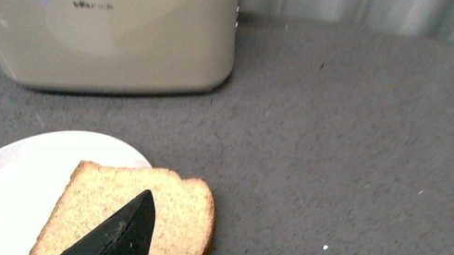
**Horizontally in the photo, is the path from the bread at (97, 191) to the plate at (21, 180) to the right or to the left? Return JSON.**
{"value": "left"}

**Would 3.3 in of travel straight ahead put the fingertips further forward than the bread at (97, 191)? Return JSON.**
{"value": false}

